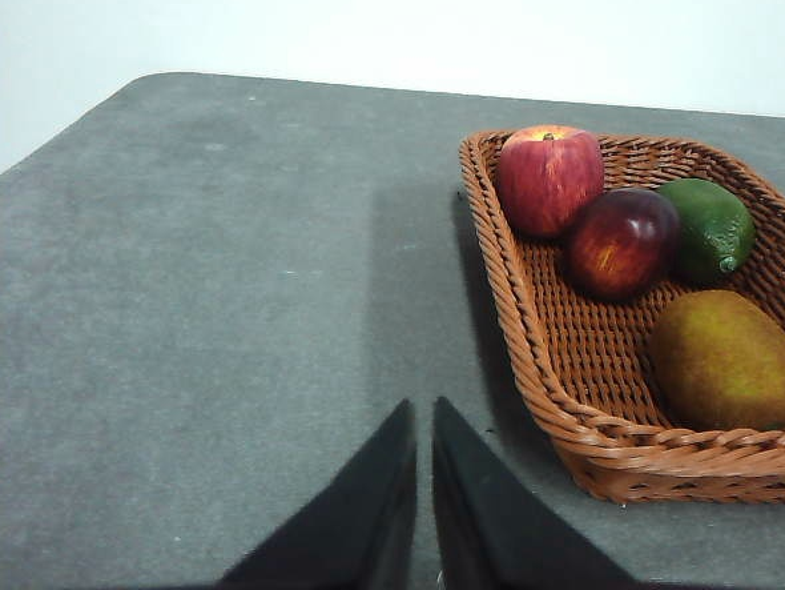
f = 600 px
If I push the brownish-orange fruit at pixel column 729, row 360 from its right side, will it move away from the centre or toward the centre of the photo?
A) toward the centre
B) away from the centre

A)

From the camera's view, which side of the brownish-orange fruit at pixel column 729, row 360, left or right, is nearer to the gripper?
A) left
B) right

A)

